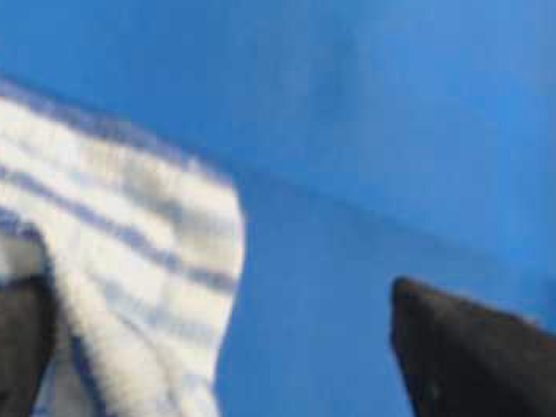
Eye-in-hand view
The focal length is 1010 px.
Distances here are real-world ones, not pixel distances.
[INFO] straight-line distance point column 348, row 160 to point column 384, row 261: 3.0 centimeters
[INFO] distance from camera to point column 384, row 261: 27.8 centimeters
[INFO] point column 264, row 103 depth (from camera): 27.7 centimeters
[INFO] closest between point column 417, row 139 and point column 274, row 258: point column 274, row 258
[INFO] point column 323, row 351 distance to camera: 25.8 centimeters
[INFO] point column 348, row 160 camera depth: 28.5 centimeters
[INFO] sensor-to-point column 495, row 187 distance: 30.9 centimeters
